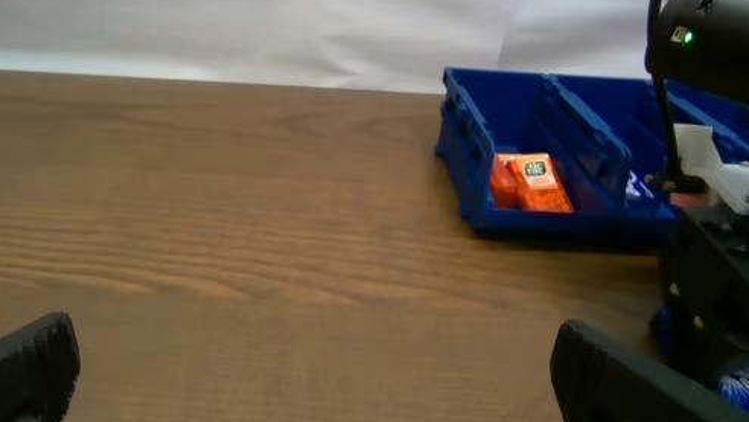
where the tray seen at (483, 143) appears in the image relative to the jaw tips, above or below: above
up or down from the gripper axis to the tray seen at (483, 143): down
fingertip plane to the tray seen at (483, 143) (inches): 10.8
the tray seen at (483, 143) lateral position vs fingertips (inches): 4.5 to the right
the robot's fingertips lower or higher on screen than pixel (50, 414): higher
